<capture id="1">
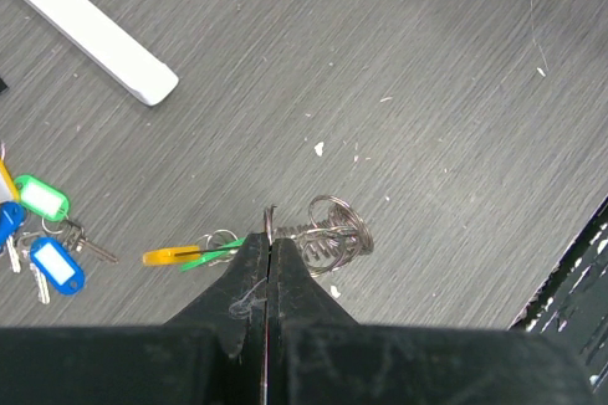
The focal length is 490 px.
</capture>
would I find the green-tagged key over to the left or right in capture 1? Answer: left
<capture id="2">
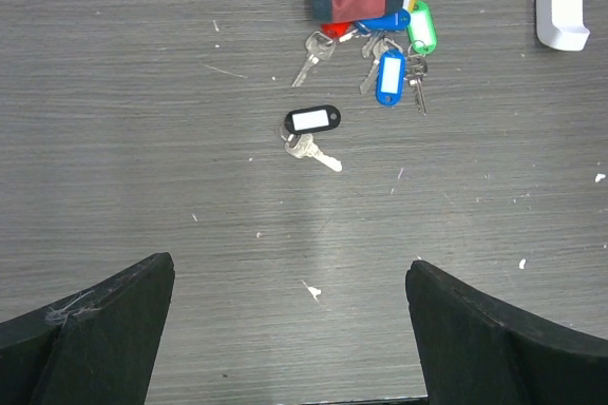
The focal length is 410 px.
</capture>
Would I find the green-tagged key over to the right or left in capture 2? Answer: right
